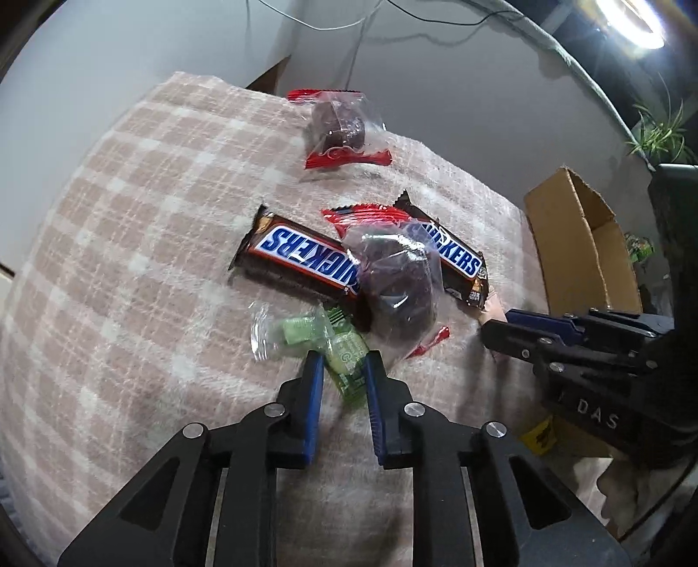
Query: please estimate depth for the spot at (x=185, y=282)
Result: approx. 11.5cm
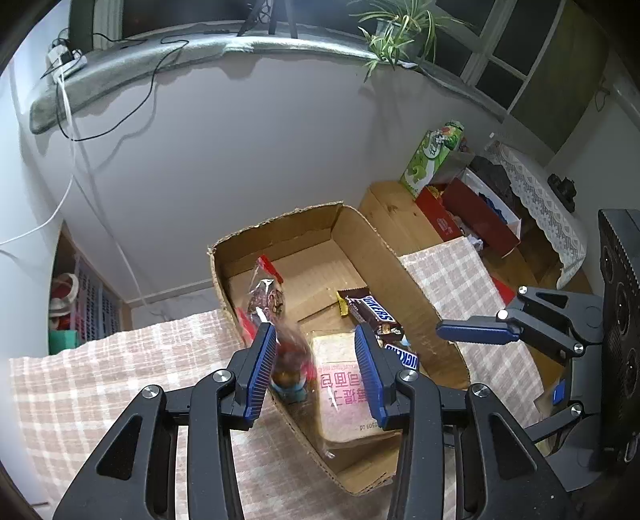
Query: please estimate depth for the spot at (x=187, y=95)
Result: approx. 33.9cm
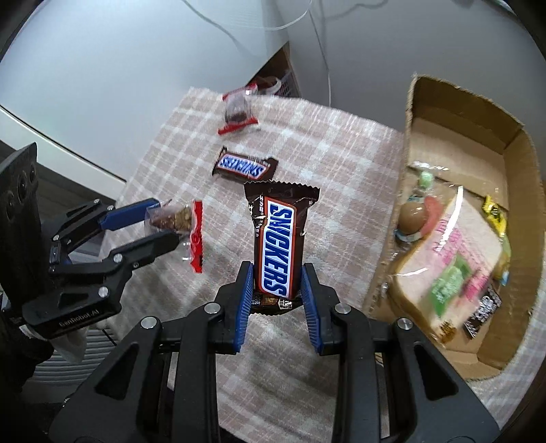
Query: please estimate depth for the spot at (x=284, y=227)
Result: approx. 11.0cm
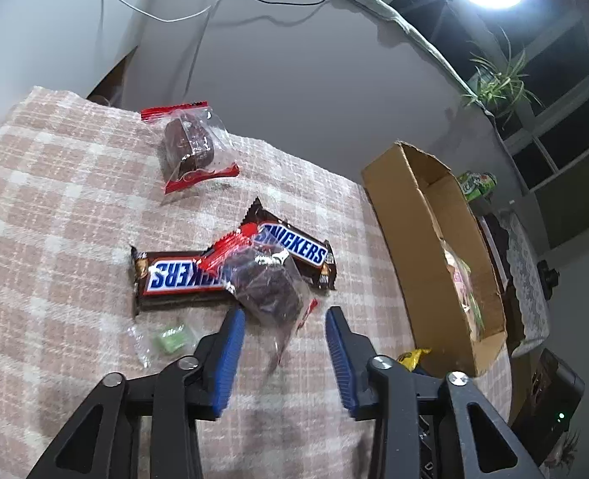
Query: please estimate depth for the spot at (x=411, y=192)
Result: approx. 23.1cm
